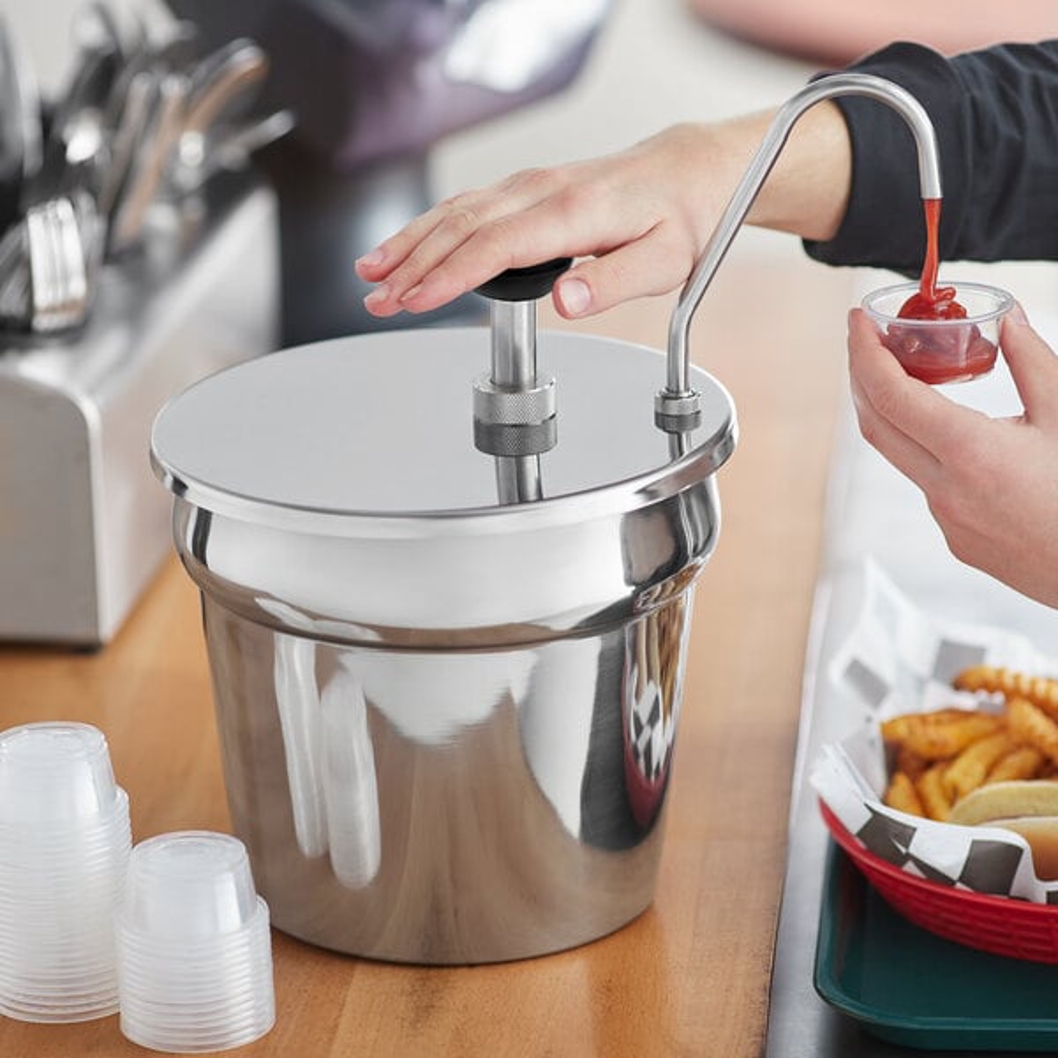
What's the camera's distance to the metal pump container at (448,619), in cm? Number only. 124.5
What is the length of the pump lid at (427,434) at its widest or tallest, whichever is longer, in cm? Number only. 24.8
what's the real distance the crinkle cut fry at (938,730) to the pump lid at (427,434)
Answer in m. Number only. 0.288
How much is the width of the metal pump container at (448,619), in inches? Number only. 8.7
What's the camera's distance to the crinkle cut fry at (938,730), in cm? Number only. 141.8
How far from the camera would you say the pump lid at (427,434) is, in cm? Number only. 131.6
